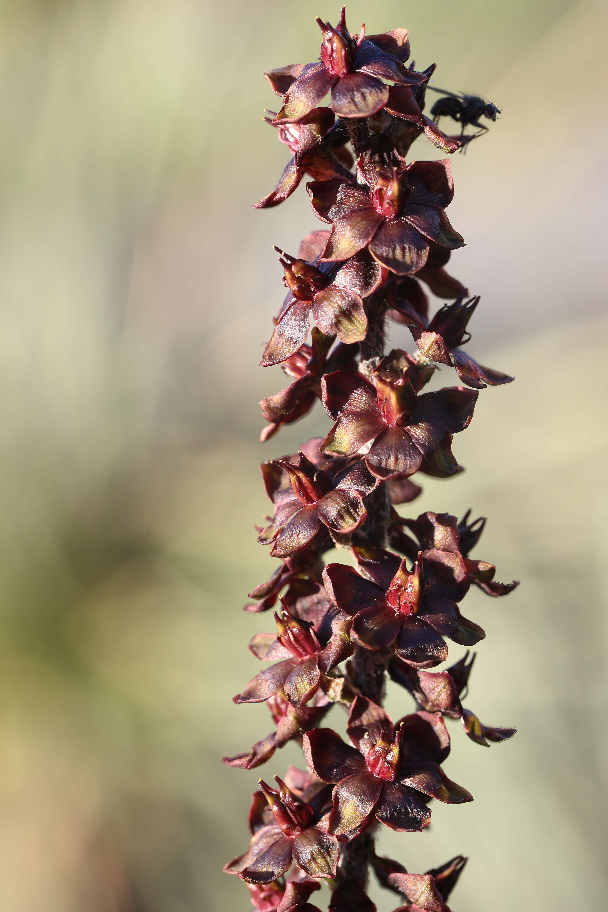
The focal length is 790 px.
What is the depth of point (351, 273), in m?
0.059
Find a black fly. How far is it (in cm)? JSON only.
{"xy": [463, 110], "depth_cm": 7.4}
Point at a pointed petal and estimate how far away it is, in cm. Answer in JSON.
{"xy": [436, 784], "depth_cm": 5.9}
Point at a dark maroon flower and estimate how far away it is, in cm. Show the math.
Position in the image: (382, 771)
Opposite edges: (309, 765), (469, 794)
Apparent size = √((469 − 309)² + (794 − 765)²) = 163 px
Real size ≈ 1.2 cm
Distance = focal length × real size / apparent size = 790 × 1.2 / 163 = 5.8 cm
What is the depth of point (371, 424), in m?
0.060
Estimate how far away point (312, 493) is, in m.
0.061
